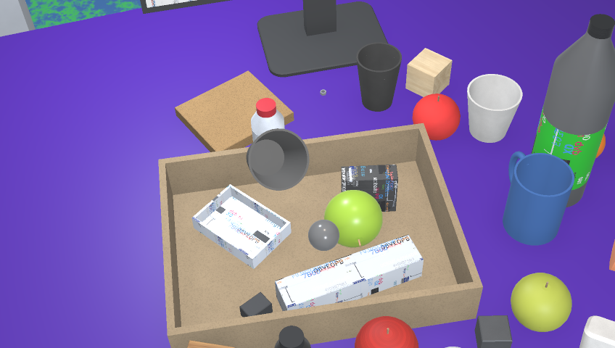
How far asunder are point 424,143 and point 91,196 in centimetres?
51.4

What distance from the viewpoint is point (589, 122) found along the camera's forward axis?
1079 mm

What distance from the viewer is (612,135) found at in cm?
130.7

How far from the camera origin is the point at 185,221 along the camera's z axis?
1214mm

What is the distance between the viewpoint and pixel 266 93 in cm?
136.8

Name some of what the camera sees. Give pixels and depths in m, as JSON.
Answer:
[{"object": "cup", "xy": [375, 81], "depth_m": 1.300}, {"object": "bottle", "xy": [579, 102], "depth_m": 1.055}]

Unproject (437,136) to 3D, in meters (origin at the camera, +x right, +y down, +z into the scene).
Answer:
(0.204, -0.058, 1.278)

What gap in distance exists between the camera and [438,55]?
136.9cm

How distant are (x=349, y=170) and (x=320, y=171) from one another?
10.0 cm

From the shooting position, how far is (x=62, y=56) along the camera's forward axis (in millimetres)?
1481

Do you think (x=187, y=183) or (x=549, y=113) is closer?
(x=549, y=113)

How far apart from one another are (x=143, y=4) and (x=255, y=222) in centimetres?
42.7

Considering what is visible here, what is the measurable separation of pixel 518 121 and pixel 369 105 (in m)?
0.24

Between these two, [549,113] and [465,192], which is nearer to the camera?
[549,113]

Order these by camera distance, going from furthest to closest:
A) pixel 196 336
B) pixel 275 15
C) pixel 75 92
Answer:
pixel 275 15, pixel 75 92, pixel 196 336

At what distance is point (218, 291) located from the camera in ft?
3.71

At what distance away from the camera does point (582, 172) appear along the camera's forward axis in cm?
115.8

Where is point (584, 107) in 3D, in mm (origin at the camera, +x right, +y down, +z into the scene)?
(359, -86, 1059)
